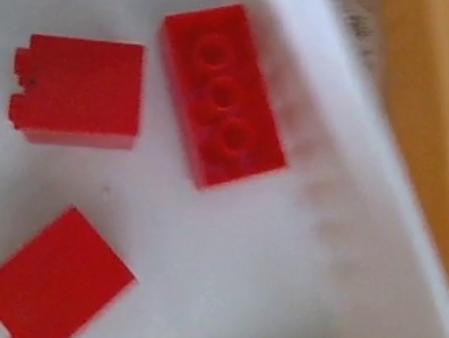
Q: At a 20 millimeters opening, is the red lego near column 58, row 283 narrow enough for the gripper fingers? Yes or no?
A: No
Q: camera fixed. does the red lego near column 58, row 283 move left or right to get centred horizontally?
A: right
